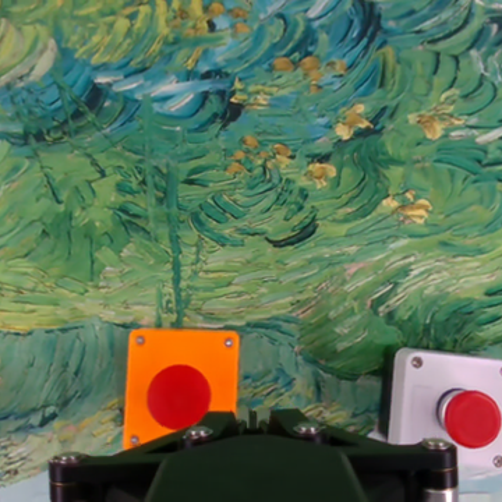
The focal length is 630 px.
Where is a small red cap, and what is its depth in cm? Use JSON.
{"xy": [473, 419], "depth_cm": 38.5}
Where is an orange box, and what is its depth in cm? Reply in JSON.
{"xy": [183, 378], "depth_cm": 39.3}
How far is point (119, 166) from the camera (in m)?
0.48
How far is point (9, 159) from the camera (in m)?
0.48
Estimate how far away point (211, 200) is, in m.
0.48
